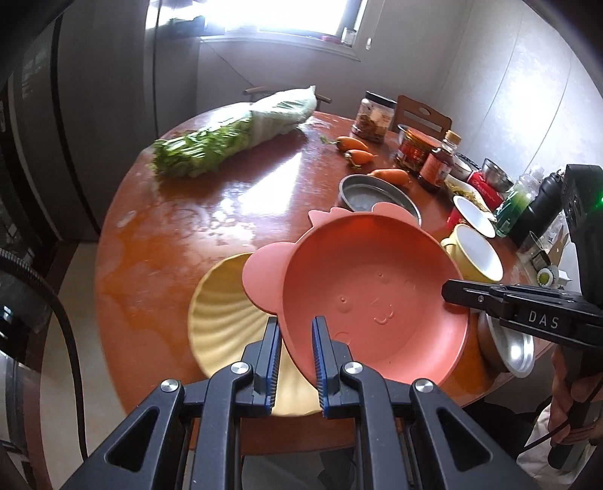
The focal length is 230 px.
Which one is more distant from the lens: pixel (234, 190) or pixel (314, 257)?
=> Pixel (234, 190).
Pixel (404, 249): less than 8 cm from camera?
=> No.
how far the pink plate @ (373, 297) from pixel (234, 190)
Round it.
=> 24 cm.
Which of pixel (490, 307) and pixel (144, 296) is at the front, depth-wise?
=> Pixel (490, 307).
